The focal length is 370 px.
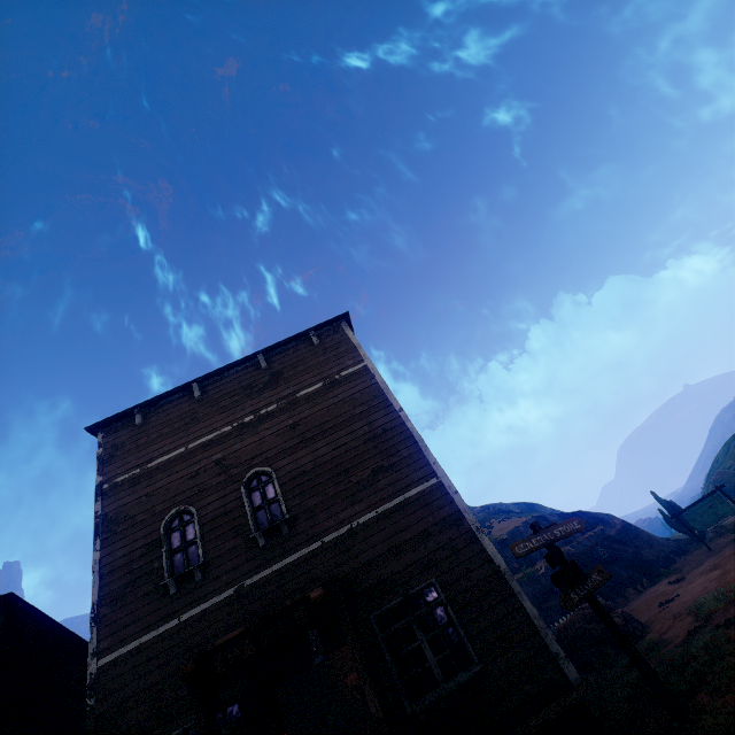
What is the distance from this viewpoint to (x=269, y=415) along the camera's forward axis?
33.7 ft

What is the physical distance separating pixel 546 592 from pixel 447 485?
18.5m

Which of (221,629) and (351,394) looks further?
(351,394)

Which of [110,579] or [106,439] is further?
[106,439]

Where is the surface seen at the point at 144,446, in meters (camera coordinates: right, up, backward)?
(-6.25, -2.20, -10.28)

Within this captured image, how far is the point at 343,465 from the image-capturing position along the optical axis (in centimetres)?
896

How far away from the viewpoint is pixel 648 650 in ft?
32.2

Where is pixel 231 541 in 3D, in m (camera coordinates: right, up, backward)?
(-3.06, -3.91, -8.26)

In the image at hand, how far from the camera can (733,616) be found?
28.1 feet

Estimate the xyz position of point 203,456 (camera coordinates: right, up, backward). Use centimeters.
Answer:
(-435, -236, -976)

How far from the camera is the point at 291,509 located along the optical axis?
8500 mm

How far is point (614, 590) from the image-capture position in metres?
19.9

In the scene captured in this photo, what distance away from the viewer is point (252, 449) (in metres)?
9.67

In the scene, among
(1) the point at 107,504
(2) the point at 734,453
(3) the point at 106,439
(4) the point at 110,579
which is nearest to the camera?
(4) the point at 110,579

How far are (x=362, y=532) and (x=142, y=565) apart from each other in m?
5.01

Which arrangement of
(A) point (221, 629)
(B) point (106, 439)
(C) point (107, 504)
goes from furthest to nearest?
1. (B) point (106, 439)
2. (C) point (107, 504)
3. (A) point (221, 629)

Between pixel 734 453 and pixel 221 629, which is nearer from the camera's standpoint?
pixel 221 629

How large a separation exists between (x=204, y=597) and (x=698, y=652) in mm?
10059

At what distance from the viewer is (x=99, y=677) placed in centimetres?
705

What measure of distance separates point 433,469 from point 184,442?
6.78 m

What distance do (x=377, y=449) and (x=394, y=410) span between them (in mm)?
1183

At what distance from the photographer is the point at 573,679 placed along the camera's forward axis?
5973 millimetres

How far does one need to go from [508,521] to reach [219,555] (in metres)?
31.3
